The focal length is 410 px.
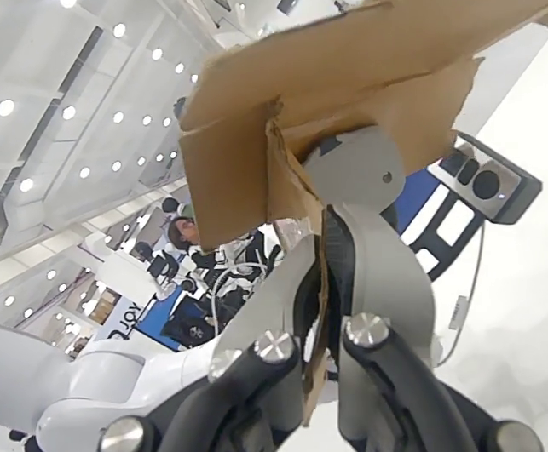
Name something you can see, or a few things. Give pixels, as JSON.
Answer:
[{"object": "carton", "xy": [351, 57]}]

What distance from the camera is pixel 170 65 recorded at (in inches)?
265.28

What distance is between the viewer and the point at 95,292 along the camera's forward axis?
645.6cm

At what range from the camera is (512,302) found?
0.387 meters

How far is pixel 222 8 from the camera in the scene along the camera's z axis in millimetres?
6247

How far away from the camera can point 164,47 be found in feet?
21.579

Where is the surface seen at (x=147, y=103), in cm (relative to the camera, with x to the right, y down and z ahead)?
(-196.7, -193.3, 675.8)

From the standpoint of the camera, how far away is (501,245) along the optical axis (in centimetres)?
45.5

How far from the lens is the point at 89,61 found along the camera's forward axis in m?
5.648

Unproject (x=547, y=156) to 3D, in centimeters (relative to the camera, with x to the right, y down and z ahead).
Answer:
(34.1, -8.5, 48.2)

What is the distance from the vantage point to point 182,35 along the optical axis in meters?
6.612

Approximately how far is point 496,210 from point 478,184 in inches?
0.82
